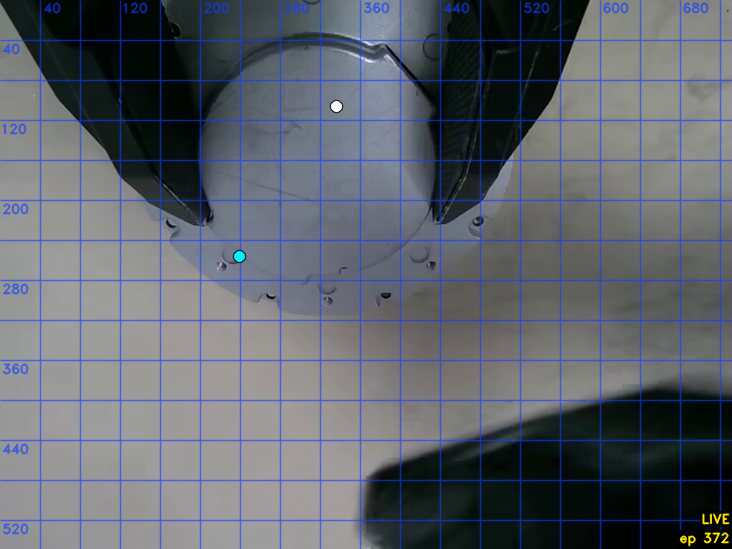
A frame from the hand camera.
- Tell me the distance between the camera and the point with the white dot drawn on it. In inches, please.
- 3.4 inches
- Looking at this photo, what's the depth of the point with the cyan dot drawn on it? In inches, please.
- 4.4 inches
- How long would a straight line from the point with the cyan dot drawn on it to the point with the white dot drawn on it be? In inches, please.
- 1.8 inches
